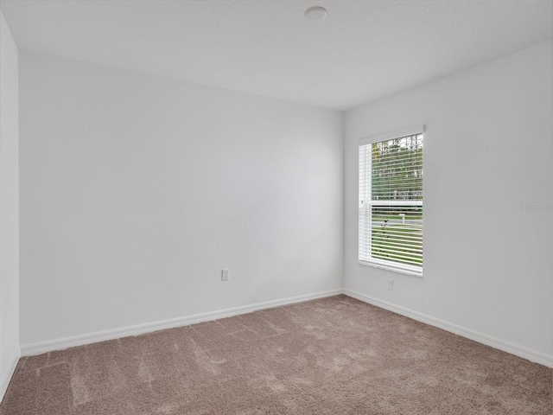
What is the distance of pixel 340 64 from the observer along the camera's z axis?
9.75 feet

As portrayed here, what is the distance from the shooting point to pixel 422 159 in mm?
3502

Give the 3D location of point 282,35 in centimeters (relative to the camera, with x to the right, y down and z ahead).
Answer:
(4, -124, 248)

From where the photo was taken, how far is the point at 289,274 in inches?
161

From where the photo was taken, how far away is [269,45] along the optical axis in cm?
263

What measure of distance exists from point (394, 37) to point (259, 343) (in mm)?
2644

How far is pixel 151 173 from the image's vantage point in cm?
322

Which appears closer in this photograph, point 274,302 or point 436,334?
point 436,334

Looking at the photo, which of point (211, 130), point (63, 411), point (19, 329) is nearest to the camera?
point (63, 411)

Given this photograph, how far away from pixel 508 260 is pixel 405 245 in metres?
1.04

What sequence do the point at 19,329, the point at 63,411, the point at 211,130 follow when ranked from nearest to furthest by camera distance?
the point at 63,411, the point at 19,329, the point at 211,130

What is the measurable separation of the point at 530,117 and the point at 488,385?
199cm

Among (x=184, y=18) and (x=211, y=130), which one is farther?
(x=211, y=130)

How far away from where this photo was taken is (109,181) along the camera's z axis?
9.95 feet

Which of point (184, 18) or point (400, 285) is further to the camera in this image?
point (400, 285)

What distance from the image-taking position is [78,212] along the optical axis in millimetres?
2910

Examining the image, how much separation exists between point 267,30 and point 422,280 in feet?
8.98

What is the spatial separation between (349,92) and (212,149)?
1.59 metres

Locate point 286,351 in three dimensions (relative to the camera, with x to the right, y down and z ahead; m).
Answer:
(0.08, 1.17, 2.79)

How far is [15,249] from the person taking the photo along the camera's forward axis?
2.58 meters

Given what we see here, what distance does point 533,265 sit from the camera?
104 inches

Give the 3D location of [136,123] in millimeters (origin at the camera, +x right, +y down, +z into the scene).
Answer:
(-1284, -770, 3139)

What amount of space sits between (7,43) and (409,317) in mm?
4133
